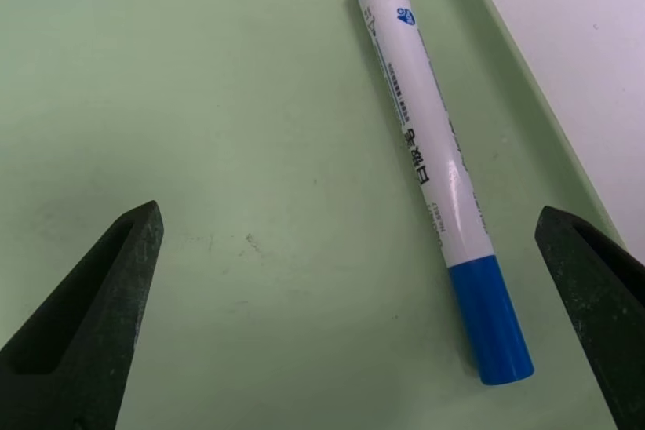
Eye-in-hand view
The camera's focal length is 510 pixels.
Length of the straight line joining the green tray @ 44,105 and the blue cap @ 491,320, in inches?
Close to 7 in.
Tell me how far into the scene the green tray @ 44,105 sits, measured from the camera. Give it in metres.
The depth is 0.18 m.
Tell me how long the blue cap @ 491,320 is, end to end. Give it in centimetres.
Best guess, 4 cm.
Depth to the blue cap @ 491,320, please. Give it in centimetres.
The depth is 15 cm.
